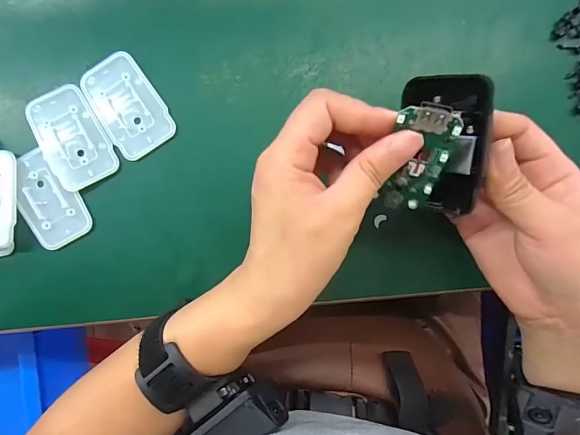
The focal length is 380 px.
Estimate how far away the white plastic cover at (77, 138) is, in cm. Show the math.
Endpoints: (48, 92), (94, 183)
True size ≈ 7.1 cm
Size in the image = √((94 − 48)² + (183 − 92)²) = 102 px
Distance = focal length × true size ÷ size in the image = 380 × 7.1 ÷ 102 = 26.5 cm
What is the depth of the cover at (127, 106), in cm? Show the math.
Endpoints: (98, 63), (156, 148)
True size ≈ 7.2 cm
Size in the image = √((156 − 98)² + (148 − 63)²) = 103 px
Distance = focal length × true size ÷ size in the image = 380 × 7.2 ÷ 103 = 26.6 cm
